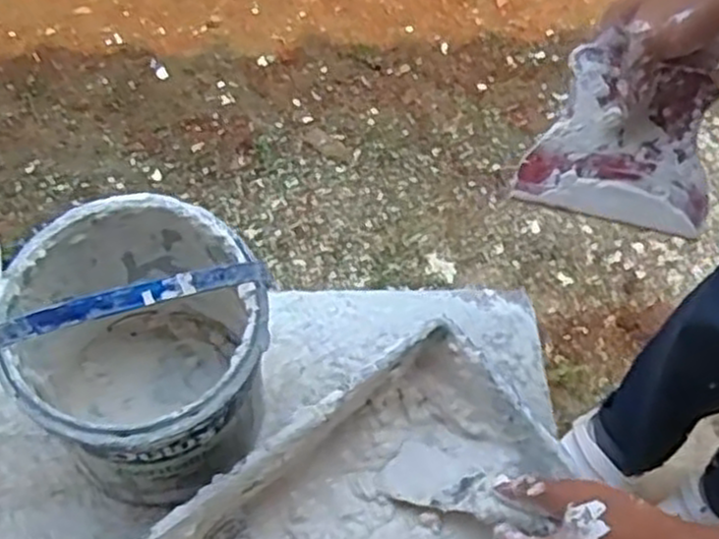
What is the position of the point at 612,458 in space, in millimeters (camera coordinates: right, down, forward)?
(335, 251, 1045)

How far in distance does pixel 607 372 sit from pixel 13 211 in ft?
3.54

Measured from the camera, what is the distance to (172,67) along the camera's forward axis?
154.8 centimetres

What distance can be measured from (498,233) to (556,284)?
136 mm

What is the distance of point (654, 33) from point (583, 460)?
71.6 centimetres

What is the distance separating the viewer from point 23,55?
1.55 metres

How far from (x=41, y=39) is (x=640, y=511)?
5.002ft

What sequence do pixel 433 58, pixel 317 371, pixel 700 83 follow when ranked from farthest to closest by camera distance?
pixel 433 58 > pixel 317 371 > pixel 700 83

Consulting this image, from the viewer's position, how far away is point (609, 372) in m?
1.32

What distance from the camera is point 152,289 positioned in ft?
1.19

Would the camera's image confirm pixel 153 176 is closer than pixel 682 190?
No

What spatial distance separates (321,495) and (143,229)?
0.733 ft

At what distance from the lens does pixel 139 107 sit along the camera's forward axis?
1.49 meters

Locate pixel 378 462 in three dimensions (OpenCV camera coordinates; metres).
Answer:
(0.013, 0.140, 0.564)

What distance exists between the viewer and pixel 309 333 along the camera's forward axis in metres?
0.63

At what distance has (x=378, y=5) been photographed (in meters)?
1.65

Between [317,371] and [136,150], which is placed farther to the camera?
[136,150]

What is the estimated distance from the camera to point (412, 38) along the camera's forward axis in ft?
5.26

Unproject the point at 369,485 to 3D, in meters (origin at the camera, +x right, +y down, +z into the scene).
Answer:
(0.007, 0.154, 0.555)

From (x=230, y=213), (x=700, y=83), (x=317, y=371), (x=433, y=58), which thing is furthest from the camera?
(x=433, y=58)

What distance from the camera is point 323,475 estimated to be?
556mm

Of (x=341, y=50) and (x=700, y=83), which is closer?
(x=700, y=83)

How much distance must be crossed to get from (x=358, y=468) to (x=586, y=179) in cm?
25.6
